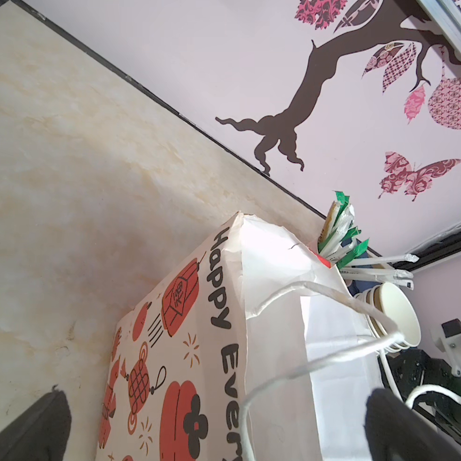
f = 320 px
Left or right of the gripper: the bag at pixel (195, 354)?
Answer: Left
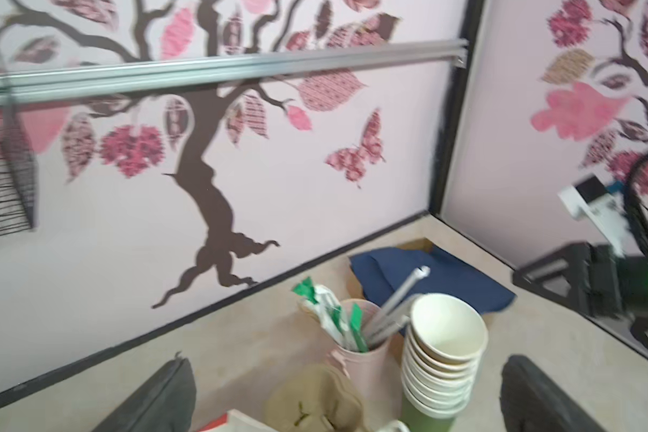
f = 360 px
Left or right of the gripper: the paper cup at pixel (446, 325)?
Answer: Right
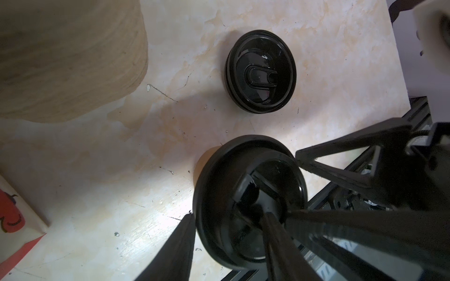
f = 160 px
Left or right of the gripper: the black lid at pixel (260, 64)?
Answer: Right
